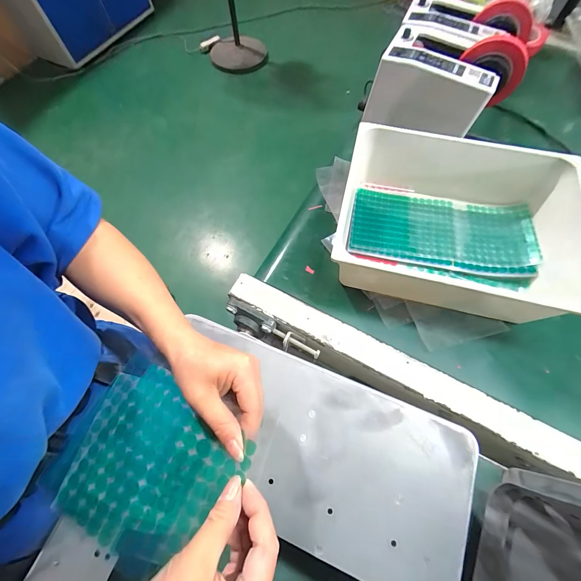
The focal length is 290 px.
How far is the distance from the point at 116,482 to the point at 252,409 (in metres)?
0.132

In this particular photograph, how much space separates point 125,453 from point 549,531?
0.512 m

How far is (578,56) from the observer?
767 mm

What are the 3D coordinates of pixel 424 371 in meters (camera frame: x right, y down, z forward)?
(0.203, 0.123, 0.434)

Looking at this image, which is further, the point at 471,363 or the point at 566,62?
the point at 566,62

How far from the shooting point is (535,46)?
76.0 centimetres

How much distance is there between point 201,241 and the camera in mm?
1456

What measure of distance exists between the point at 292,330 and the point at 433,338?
8.78 inches

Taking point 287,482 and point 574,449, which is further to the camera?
point 574,449

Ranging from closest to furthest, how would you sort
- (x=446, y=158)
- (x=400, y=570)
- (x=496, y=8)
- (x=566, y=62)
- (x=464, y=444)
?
(x=400, y=570) → (x=464, y=444) → (x=446, y=158) → (x=496, y=8) → (x=566, y=62)

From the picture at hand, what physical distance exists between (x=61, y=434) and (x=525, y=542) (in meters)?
0.557

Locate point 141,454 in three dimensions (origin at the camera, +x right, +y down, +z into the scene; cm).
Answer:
(-12.2, 13.5, 23.6)

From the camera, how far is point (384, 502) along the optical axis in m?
0.266

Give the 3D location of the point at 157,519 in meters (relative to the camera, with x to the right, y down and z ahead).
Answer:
(-0.105, 0.180, 0.224)

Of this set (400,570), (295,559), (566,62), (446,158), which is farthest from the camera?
(566,62)

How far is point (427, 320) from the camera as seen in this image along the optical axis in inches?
18.19

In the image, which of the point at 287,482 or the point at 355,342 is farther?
the point at 355,342

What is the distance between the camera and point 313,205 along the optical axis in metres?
0.569

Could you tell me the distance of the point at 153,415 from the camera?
0.810 feet

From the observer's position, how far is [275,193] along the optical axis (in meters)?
1.623

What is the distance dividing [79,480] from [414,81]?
2.670 feet

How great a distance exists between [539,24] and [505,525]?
3.601 feet

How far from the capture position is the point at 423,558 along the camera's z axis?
0.816ft
